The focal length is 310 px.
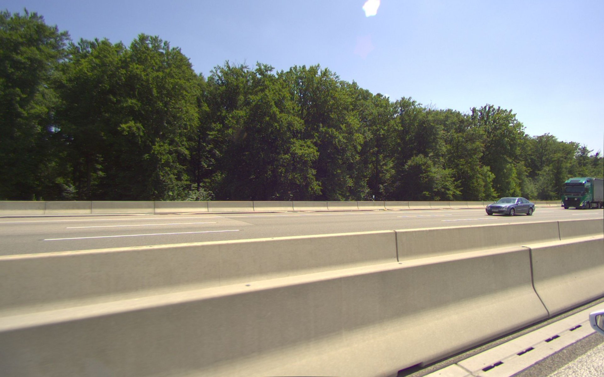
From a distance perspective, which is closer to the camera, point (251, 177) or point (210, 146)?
point (210, 146)

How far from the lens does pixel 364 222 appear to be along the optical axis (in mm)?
16154

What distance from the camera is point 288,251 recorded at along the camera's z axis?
4.22m

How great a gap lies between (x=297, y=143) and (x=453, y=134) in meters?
44.8

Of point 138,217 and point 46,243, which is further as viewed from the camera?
point 138,217

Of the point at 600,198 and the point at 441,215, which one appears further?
the point at 600,198

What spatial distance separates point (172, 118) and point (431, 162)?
176 feet

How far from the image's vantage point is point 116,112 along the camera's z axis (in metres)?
42.3

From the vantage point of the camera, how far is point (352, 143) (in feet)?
172

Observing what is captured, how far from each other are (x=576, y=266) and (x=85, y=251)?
9584 mm

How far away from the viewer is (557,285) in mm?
4278

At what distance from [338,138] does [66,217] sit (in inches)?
1454

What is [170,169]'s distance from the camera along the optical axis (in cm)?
4409

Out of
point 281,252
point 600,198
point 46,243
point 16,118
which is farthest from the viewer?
point 600,198

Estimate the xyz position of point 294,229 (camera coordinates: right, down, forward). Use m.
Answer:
(-0.40, 1.51, 12.69)

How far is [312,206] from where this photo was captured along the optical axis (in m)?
27.3

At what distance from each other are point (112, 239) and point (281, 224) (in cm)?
694

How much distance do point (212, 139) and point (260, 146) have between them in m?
7.92

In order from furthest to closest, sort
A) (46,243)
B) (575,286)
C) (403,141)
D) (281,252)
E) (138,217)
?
1. (403,141)
2. (138,217)
3. (46,243)
4. (575,286)
5. (281,252)

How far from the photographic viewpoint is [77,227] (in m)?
12.1

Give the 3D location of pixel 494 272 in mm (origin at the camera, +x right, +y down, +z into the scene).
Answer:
(2201, 905, 3582)

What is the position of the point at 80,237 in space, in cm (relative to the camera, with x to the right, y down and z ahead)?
(-688, 138, 952)

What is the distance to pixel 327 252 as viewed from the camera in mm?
4537
